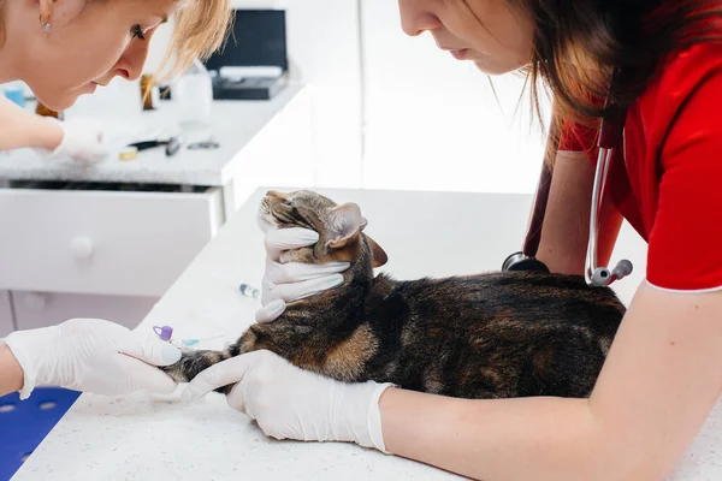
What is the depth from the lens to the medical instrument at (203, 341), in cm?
116.5
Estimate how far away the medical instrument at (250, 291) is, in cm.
133.2
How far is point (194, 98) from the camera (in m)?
2.473
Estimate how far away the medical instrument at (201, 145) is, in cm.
221.5
